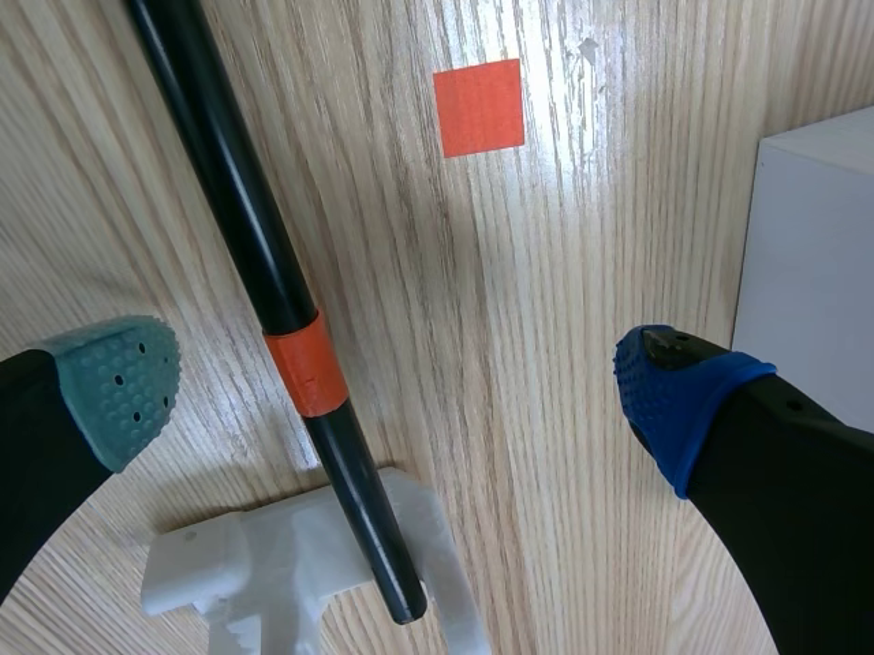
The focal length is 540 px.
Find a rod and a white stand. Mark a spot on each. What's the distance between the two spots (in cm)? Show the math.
Rod: at (261, 261), depth ≈ 10.3 cm
White stand: at (272, 573), depth ≈ 14.8 cm
Difference in the image plane ≈ 8.3 cm
Depth difference = 14.8 - 10.3 = 4.5 cm
Straight-line distance = √(difference in the image plane² + depth difference²) = √(8.3² + 4.5²) = 9.4 cm
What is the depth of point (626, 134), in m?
0.136
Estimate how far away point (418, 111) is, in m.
0.120
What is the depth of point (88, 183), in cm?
11.0
